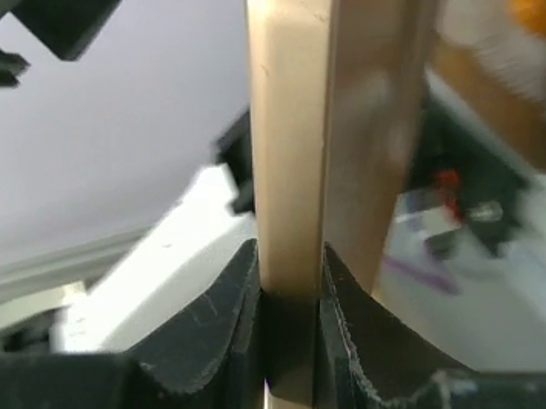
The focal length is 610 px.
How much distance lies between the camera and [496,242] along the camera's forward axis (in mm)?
390

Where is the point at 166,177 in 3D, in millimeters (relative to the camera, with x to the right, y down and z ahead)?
(-128, -33, 740)

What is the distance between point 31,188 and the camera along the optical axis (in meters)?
0.69

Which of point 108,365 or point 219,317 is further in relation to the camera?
point 219,317

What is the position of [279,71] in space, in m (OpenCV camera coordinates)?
(0.001, -0.019, 0.085)

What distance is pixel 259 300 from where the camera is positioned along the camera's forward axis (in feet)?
0.36

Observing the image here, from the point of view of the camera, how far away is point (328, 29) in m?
0.08

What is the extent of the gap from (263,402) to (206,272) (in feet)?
1.00

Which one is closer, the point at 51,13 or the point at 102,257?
the point at 51,13

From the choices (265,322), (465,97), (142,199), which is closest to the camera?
(265,322)

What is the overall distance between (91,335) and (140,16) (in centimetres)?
33.5

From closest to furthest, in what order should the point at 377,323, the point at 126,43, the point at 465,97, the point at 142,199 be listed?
1. the point at 377,323
2. the point at 465,97
3. the point at 126,43
4. the point at 142,199

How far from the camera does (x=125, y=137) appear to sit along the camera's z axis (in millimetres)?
690

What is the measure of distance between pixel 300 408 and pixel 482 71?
24.9 centimetres

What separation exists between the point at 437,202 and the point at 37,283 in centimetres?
50.7

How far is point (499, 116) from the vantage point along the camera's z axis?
28.9 cm

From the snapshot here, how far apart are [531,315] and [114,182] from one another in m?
0.50

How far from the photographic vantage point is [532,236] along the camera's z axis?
0.35 m

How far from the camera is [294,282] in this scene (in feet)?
0.37

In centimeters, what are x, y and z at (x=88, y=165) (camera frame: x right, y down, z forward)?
(-21.0, -4.5, 69.7)

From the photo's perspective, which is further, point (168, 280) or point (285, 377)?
point (168, 280)

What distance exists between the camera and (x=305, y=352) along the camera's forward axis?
0.12 m

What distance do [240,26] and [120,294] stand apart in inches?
13.60
